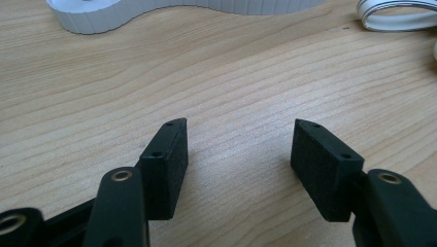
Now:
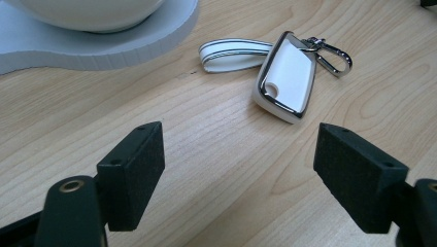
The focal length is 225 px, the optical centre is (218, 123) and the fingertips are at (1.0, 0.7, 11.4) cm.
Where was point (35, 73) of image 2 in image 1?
[186, 10]
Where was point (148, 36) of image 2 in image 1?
out of view
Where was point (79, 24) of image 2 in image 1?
out of view
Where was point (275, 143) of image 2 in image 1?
out of view
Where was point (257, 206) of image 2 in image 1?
out of view
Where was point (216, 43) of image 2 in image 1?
out of view
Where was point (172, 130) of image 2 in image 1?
[330, 78]
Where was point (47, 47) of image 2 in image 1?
out of view
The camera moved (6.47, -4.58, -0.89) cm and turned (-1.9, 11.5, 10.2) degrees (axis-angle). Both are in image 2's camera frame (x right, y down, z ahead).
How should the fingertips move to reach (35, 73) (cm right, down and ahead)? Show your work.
Match in image 1: (186, 10)
Lens distortion: small
With the camera's turn undone = (186, 10) rotated by (1.9, -11.5, -10.2) degrees = (115, 6)
Shift in x = 115 - 35 = 80 px
Pixels from centre = 115 - 218 = -103 px
Depth = (focal length · move right - pixels from centre · move ahead) / shift = (225 · 6.47 - (-103) · (-0.89)) / 80 = (1455.75 - 91.67) / 80 = 1364.08 / 80 = 17.1 cm
Right of the camera ≈ -14.1 cm
Down from the camera ≈ -3.9 cm
From the fingertips = (right, down, depth) - fingertips = (-14.1, -3.9, 17.1) - (1.0, 0.7, 11.4) = (-15.1, -4.6, 5.7) cm
If I closed now, would that point be between the fingertips? no
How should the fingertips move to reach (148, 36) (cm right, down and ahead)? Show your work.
Match in image 1: out of view, so can't triangulate
Depth ≈ 17.6 cm
Right of the camera = (x - centre x) · depth / focal length = (148 - 218) · 17.6 / 225 = -5.5 cm
Down from the camera = (y - centre y) · depth / focal length = (36 - 123) · 17.6 / 225 = -6.8 cm
From the fingertips = (right, down, depth) - fingertips = (-5.5, -6.8, 17.6) - (1.0, 0.7, 11.4) = (-6.5, -7.5, 6.2) cm
If I closed now, would that point be between the fingertips? no
